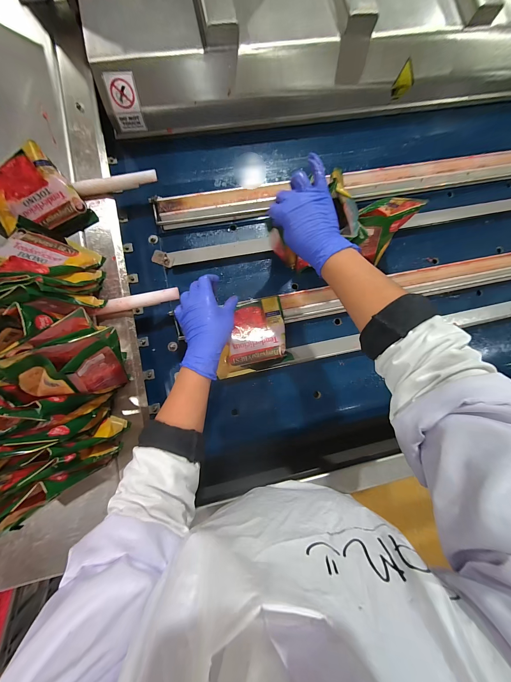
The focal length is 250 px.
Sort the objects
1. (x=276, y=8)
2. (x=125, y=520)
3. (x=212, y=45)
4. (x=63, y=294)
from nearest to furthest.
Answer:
(x=125, y=520), (x=63, y=294), (x=212, y=45), (x=276, y=8)

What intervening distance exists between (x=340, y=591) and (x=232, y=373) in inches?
13.37

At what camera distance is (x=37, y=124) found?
0.491 m

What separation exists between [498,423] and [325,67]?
2.214ft

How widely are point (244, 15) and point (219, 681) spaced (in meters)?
0.836

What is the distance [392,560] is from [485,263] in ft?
2.056

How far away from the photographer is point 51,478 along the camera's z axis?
1.036ft

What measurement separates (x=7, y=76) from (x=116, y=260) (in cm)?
44.5

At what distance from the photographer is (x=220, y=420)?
1.564ft

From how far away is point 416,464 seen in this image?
241 mm

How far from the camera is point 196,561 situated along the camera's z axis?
7.83 inches

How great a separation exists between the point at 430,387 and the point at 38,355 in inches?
17.28

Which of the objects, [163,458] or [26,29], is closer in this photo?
[163,458]

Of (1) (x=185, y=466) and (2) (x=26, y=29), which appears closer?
(1) (x=185, y=466)

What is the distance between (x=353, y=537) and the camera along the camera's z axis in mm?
196

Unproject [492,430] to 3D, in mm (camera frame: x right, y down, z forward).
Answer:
(173, 65, 185)

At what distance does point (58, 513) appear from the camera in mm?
401

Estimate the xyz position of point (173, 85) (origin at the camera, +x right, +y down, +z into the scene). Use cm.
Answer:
(-15.2, -47.6, 47.3)

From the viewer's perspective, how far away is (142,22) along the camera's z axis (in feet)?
1.481

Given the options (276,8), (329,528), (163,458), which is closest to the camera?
(329,528)

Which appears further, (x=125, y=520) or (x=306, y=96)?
(x=306, y=96)

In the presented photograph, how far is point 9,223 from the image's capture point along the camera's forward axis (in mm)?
440

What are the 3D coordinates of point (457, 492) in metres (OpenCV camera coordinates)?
(0.146, 0.109, 0.183)
